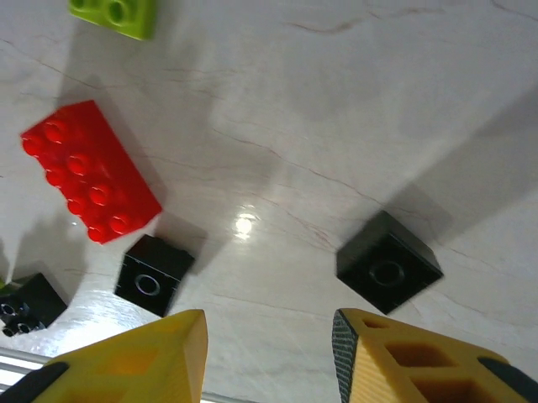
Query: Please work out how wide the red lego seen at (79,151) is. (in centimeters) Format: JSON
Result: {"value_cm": 3.5}
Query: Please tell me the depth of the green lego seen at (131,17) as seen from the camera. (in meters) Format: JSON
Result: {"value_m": 0.125}
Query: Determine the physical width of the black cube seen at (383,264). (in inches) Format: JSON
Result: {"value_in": 1.4}
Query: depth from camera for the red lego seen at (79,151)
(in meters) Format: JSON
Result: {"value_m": 0.145}
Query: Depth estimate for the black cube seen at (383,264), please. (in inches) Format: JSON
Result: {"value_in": 5.4}
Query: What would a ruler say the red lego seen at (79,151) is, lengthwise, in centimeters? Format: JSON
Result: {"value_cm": 6.0}
